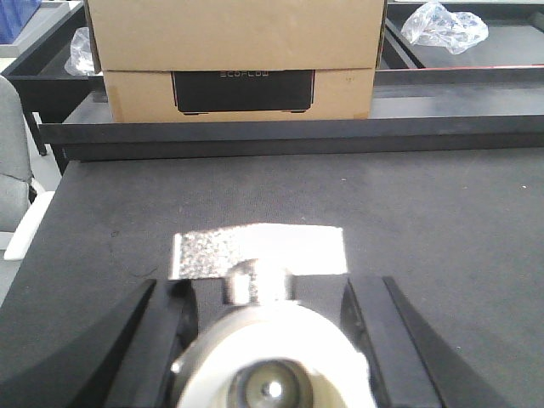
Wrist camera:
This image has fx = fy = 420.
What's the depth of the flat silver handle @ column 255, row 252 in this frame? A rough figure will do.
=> I'd say 4 in.
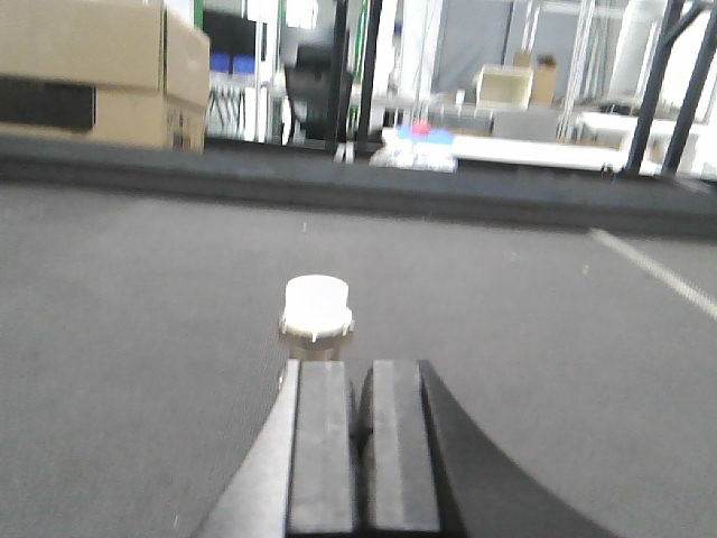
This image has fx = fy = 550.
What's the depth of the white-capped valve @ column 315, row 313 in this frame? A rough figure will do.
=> I'd say 14 in.
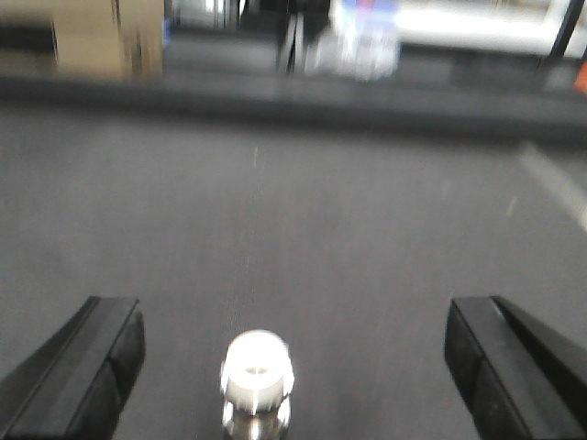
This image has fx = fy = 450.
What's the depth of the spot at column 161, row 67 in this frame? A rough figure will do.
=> I'd say 39 in.
